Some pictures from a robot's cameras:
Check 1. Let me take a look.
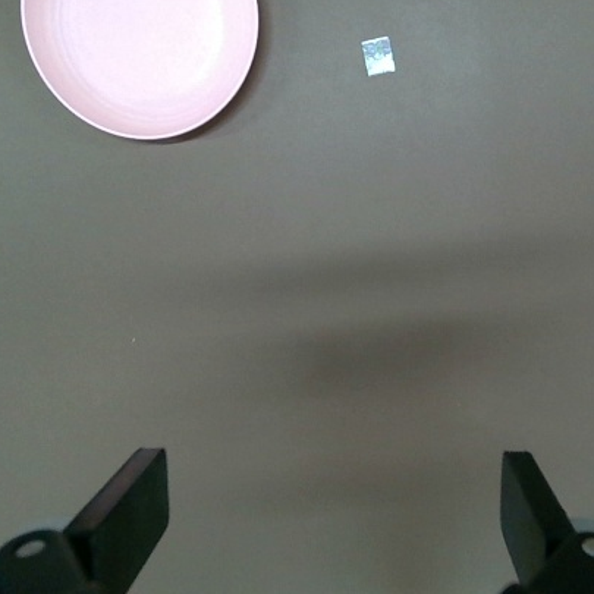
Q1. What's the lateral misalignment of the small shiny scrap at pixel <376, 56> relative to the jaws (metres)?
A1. Right: 0.013 m

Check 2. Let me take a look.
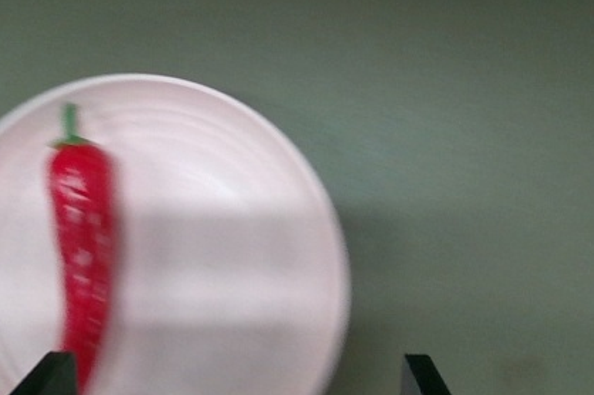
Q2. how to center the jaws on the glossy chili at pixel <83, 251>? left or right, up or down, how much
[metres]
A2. Left: 0.082 m, then up: 0.008 m

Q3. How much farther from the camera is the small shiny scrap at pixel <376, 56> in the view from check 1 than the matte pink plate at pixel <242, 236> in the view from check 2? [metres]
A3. 0.217 m

